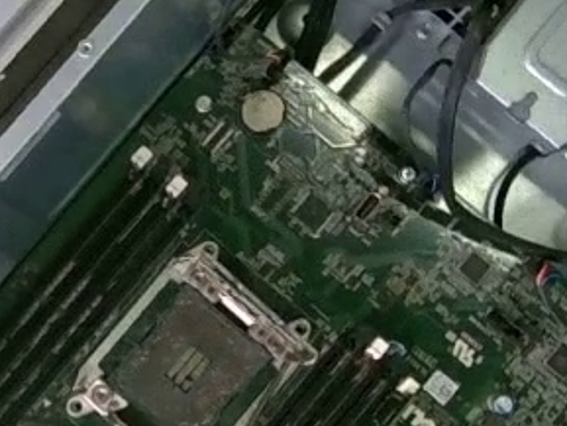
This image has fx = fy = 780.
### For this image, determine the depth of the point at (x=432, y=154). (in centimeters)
39.3

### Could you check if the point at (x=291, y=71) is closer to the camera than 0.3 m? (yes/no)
No

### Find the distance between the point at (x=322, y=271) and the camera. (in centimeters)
36.7

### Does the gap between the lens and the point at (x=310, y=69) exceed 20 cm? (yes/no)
Yes

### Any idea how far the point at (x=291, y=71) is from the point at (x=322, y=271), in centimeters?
9.6

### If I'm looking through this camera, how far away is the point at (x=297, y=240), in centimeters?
36.7

